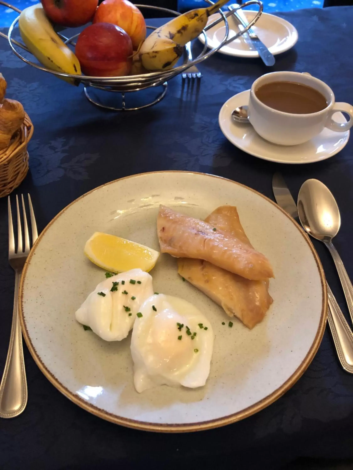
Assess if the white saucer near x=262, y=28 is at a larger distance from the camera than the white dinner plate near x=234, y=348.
yes

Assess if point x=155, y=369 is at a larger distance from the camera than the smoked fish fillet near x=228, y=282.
no

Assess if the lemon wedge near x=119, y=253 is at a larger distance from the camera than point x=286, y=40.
no

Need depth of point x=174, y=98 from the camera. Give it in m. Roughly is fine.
0.62 m

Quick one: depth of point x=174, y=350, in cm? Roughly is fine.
37 cm

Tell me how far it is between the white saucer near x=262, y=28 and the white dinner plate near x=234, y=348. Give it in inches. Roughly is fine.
21 in

